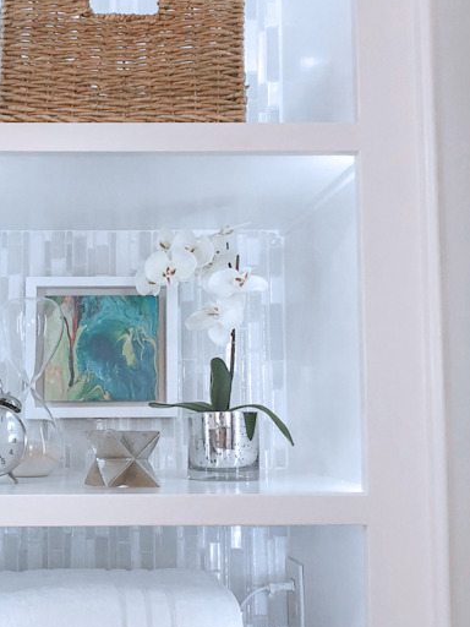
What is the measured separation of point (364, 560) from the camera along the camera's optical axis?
995 mm

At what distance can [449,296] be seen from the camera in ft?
3.30

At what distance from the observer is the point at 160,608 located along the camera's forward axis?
1.11 metres

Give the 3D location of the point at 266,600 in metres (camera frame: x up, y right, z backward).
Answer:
(-0.44, 0.05, -1.35)

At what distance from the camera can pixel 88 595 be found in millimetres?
1104

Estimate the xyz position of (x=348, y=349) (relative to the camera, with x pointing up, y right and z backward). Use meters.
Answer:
(-0.04, 0.13, -1.08)

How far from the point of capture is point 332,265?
1162mm

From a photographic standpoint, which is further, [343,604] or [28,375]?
[28,375]

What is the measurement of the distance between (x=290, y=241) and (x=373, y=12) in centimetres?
41

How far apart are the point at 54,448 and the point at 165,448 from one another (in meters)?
0.22

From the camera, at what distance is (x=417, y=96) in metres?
1.06

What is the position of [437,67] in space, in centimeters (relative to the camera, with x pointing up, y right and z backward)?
(28, 23, -105)

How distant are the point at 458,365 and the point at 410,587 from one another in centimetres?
25

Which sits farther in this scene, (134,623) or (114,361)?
(114,361)

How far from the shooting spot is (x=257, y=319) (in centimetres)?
139

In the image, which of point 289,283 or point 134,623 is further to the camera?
point 289,283

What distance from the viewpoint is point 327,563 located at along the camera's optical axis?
3.88 ft

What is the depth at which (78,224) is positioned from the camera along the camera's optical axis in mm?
1341

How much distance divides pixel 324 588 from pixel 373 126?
0.60 m

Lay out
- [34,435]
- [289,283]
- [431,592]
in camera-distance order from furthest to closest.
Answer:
[289,283], [34,435], [431,592]

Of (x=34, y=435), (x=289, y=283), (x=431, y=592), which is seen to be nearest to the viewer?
(x=431, y=592)

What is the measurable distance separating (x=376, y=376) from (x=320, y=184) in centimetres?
29

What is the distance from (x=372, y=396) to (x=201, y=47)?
46 cm
